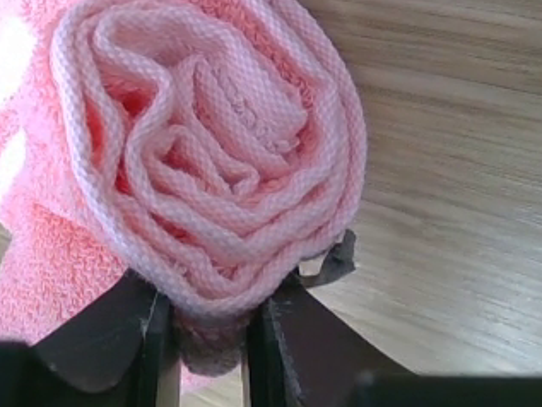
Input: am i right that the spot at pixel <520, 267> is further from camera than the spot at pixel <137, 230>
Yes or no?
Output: Yes
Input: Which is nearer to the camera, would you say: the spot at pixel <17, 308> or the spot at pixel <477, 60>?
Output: The spot at pixel <477, 60> is nearer the lens.
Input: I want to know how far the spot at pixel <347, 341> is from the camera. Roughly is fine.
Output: That's 0.09m.
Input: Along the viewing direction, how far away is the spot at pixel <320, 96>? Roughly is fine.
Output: About 0.12m from the camera.
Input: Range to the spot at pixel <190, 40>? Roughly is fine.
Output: It's roughly 0.11m from the lens.
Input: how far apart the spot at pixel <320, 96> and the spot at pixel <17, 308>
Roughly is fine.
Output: Best guess: 0.09m.
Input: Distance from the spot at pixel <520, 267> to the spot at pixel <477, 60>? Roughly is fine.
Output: Somewhere around 0.05m.
